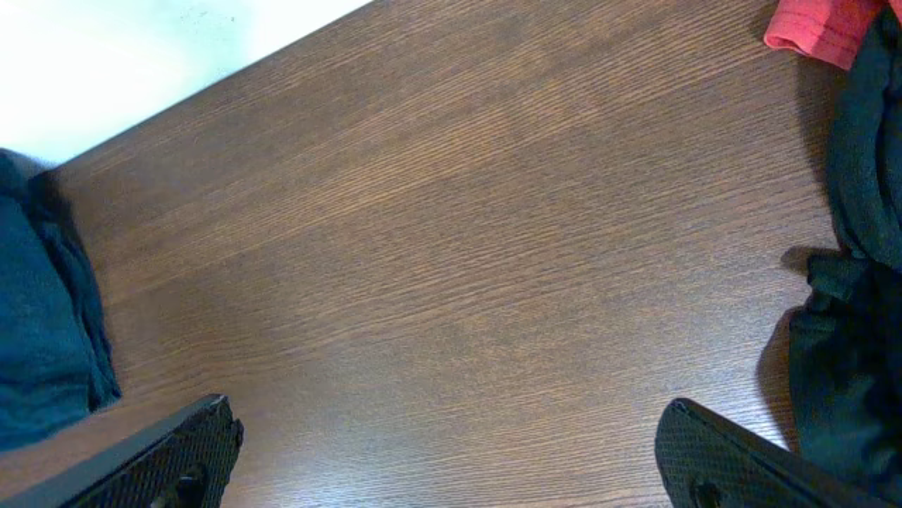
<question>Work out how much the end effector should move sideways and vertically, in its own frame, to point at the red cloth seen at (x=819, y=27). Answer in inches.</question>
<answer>right 8.5, then up 3.2</answer>
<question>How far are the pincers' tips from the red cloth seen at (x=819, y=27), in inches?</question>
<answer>12.8</answer>
